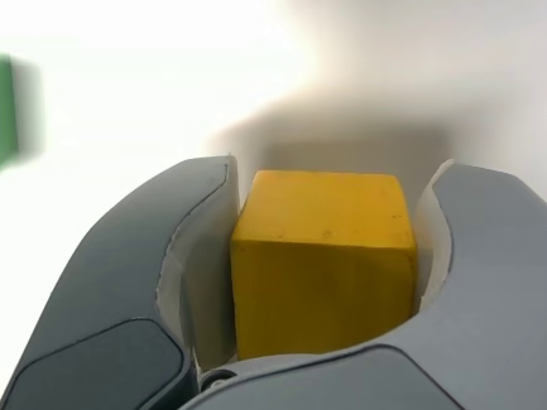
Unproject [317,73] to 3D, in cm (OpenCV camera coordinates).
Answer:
(1.5, -4.5, 17.0)

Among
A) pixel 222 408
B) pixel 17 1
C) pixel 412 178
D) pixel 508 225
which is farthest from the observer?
pixel 412 178

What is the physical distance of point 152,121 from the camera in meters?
0.178

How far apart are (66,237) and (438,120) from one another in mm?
154

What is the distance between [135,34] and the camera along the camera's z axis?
6.42 inches

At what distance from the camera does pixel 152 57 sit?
6.57 inches

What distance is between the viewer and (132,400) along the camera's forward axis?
0.063 metres

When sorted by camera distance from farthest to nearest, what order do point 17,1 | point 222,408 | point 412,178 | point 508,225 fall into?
1. point 412,178
2. point 17,1
3. point 508,225
4. point 222,408

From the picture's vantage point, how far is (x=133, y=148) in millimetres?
183

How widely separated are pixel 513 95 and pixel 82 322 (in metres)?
0.159

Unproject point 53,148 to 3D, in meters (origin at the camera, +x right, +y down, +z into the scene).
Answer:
(-0.084, -0.022, 0.183)

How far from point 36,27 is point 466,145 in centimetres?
15.6

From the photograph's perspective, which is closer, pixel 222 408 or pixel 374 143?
pixel 222 408

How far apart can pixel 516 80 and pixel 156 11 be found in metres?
0.122

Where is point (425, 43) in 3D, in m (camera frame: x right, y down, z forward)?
(0.049, -0.053, 0.165)

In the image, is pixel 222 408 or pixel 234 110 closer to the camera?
pixel 222 408

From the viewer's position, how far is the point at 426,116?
0.580 feet

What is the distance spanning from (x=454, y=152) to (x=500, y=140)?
0.016 metres

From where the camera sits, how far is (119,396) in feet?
0.207

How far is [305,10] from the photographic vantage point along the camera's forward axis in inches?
6.29

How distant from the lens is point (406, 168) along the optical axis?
0.613 feet

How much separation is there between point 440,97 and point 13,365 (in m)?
0.235

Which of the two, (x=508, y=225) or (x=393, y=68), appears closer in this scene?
(x=508, y=225)
